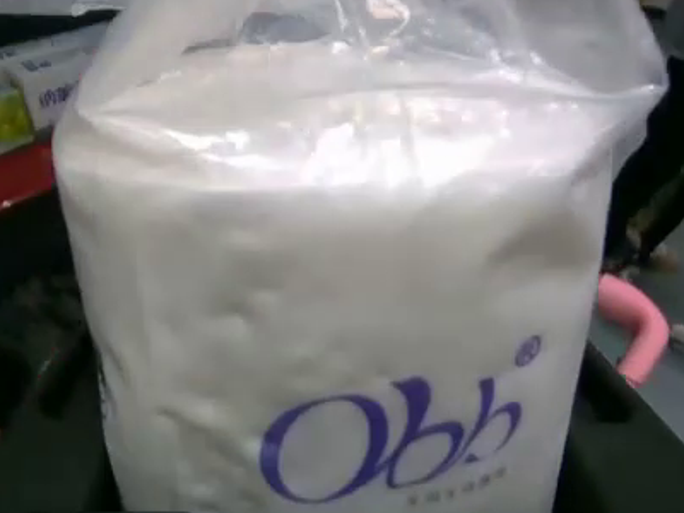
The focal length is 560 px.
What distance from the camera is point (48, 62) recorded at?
0.518 meters

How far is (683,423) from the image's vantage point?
1.482 metres

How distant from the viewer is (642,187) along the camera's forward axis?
171.0 cm

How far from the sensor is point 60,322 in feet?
2.600

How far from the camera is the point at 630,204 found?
176.7 cm

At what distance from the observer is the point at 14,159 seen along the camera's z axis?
48.5 centimetres
